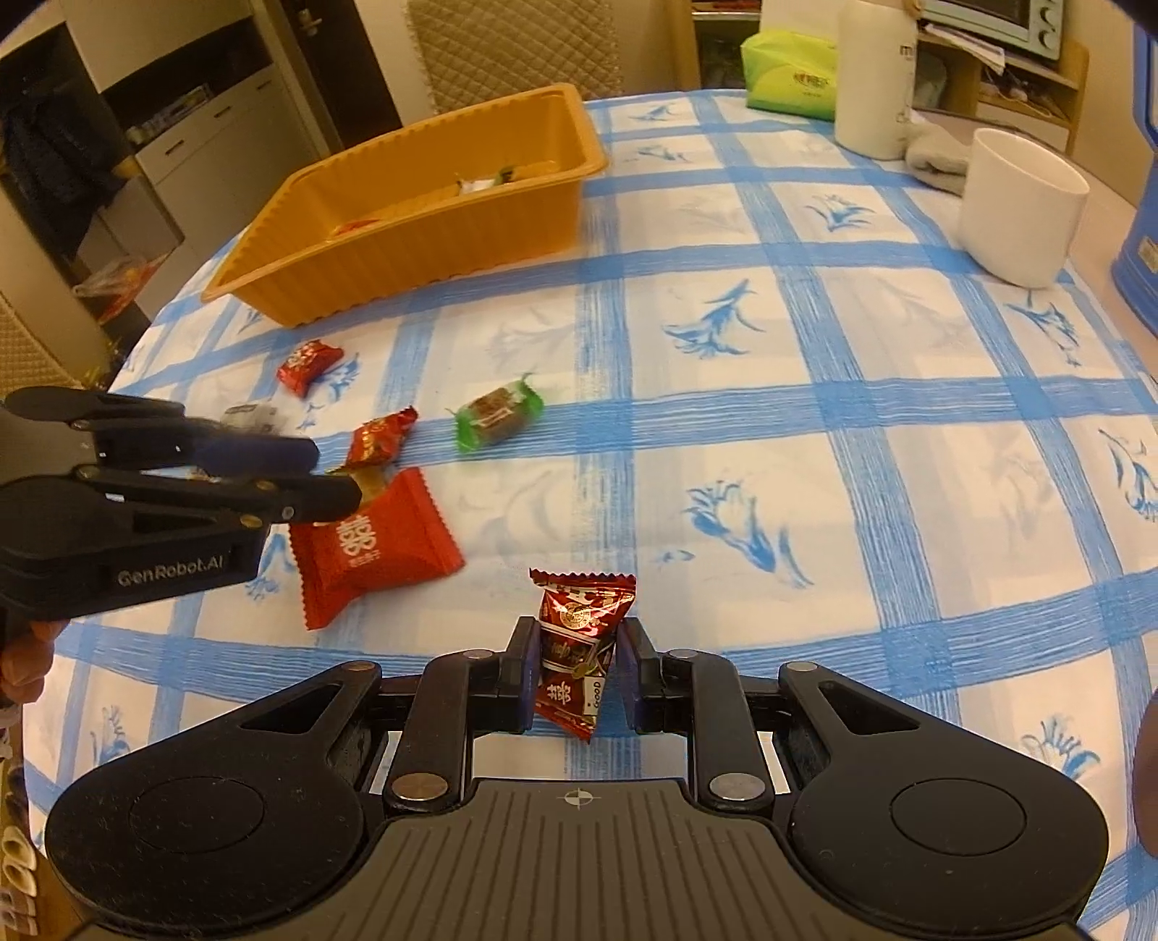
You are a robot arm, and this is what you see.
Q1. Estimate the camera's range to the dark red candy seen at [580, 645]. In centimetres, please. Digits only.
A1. 14.2

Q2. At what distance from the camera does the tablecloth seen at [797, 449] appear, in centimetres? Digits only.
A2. 21.5

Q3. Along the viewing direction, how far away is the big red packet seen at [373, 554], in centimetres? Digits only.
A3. 19.9

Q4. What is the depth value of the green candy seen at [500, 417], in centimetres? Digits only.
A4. 23.6

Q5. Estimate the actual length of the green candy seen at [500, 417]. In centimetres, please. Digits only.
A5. 4.2

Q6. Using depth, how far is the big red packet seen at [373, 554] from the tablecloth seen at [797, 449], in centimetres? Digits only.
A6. 17.7

